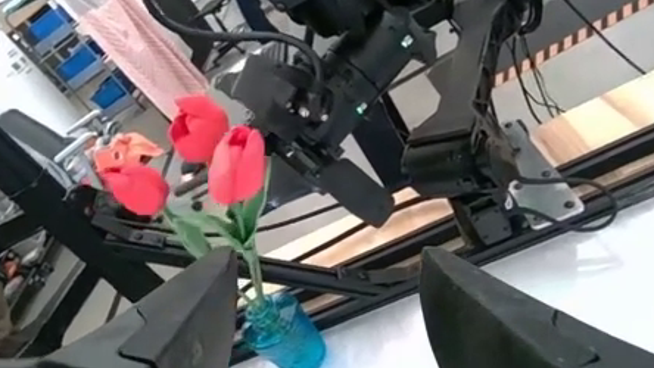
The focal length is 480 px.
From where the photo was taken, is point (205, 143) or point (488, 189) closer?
point (205, 143)

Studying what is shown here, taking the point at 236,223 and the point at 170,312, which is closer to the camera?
the point at 170,312

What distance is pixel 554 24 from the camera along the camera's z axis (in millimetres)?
2434

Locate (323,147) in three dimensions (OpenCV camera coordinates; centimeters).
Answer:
(-0.4, -2.7, 35.9)

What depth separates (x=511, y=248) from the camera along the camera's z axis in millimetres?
497

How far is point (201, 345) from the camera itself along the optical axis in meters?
0.076

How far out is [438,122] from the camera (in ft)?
1.429

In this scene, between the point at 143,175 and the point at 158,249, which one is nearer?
the point at 143,175

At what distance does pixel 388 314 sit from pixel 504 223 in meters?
0.156

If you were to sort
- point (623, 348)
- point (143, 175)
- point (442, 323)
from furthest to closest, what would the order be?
point (143, 175), point (442, 323), point (623, 348)

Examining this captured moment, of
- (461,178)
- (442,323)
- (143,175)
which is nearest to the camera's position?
(442,323)

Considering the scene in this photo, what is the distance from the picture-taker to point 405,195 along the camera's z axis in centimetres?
64.2

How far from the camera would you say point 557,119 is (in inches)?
24.33

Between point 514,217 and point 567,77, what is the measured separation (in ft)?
6.062

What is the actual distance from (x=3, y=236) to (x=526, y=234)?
0.554 meters

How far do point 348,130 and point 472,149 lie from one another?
0.381 feet

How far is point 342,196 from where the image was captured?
0.336 meters

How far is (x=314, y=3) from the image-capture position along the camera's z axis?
0.324 m

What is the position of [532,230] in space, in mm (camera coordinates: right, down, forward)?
(203, 46, 490)

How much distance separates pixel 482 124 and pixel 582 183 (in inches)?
6.17

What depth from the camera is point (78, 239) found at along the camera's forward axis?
1.491 feet

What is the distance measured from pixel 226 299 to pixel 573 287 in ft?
1.415

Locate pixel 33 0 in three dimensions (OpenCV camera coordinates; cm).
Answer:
(-266.2, -166.5, 404.6)
